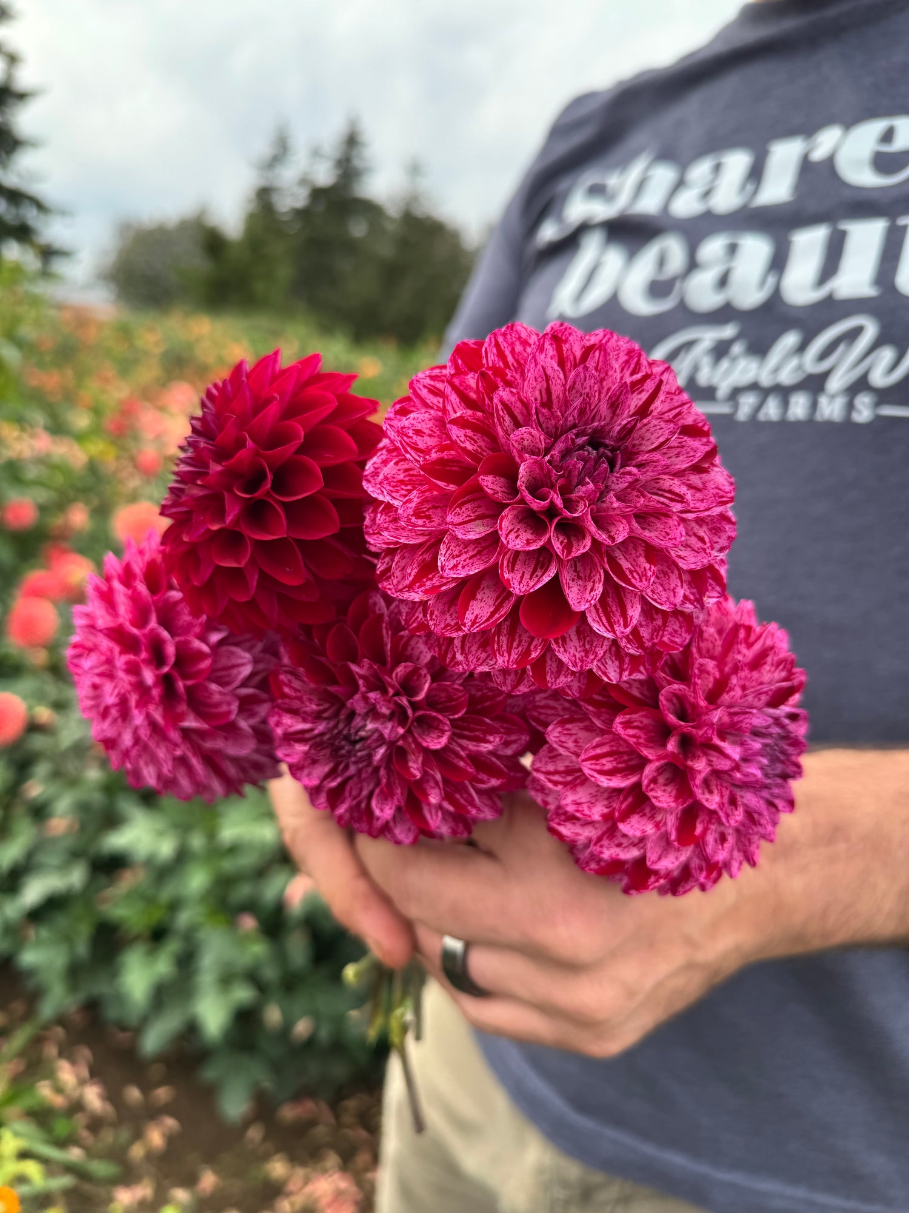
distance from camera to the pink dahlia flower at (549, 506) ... 0.273 meters
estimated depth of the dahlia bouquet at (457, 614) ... 0.278 meters
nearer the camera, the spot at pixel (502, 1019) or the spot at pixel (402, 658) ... the spot at pixel (402, 658)
